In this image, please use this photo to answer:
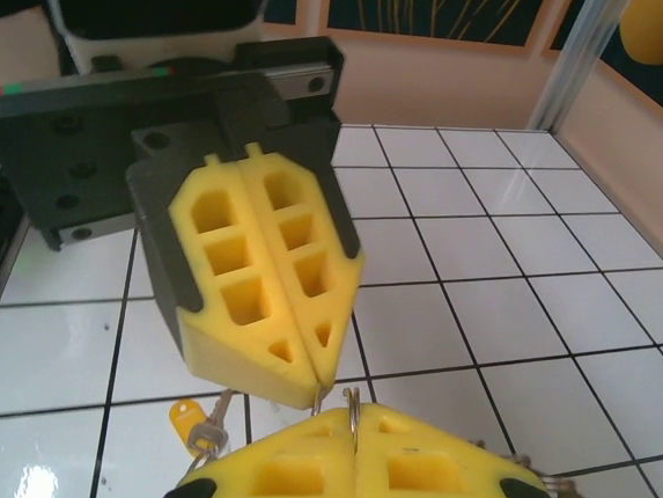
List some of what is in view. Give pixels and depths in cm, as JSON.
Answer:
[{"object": "yellow key", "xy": [190, 425], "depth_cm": 33.0}]

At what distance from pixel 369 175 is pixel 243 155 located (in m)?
0.48

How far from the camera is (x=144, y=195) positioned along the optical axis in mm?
109

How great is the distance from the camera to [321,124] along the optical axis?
6.53 inches

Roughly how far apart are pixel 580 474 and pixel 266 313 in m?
0.34

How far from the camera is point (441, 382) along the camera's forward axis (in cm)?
38.2

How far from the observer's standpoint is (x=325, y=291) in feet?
0.41

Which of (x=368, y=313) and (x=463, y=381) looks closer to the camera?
(x=463, y=381)

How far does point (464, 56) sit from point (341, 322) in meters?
0.68

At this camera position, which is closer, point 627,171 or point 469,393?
point 469,393

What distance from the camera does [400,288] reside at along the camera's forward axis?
0.45m

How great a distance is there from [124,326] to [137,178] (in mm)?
313

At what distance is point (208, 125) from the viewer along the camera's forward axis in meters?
0.13

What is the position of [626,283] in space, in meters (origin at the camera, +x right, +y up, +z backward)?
(0.332, -0.038, -0.499)

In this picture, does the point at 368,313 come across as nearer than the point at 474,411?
No

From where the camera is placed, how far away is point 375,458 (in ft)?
0.22

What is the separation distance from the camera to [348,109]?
707 mm

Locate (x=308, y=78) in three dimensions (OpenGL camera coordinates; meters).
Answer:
(-0.007, 0.056, -0.152)
